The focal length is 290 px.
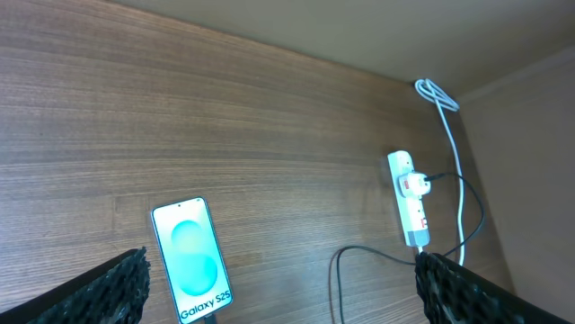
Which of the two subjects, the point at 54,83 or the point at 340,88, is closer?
the point at 54,83

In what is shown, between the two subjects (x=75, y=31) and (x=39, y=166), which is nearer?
(x=39, y=166)

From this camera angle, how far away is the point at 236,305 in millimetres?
388

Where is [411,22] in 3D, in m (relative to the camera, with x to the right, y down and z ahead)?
(0.241, -0.273, 0.561)

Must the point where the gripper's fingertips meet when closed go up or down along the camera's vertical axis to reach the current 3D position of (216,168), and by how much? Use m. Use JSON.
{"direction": "up", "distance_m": 0.025}

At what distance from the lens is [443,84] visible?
831mm

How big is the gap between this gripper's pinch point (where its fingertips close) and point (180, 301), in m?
0.312

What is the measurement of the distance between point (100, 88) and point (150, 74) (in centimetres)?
6.9

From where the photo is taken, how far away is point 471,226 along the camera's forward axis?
2.504ft

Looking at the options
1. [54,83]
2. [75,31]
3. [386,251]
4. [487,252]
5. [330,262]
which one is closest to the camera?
[54,83]

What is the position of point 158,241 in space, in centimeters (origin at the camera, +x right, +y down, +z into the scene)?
(-16.0, 9.7, 35.8)

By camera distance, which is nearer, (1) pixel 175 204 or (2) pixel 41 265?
(2) pixel 41 265

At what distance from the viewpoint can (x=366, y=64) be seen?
2.248 feet

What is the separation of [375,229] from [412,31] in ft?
1.339

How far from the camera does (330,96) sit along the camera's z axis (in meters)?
0.610

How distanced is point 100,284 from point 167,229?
313mm

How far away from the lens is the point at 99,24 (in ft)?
1.300

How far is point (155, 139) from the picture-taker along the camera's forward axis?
394 millimetres

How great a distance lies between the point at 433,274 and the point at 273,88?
1.571 feet

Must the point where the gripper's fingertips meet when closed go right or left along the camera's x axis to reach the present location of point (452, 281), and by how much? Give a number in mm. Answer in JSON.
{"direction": "right", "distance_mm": 47}

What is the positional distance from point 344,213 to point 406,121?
0.348 meters

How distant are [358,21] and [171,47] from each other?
1.100 feet

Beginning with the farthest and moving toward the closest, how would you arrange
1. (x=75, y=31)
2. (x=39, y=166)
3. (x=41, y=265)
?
(x=75, y=31), (x=39, y=166), (x=41, y=265)

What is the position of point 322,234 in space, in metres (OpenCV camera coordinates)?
(0.060, 0.122, 0.498)

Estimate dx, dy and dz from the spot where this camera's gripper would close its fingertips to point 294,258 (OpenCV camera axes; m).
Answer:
(0.010, 0.116, 0.359)

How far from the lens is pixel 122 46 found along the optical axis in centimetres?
40.5

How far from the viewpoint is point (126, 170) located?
363mm
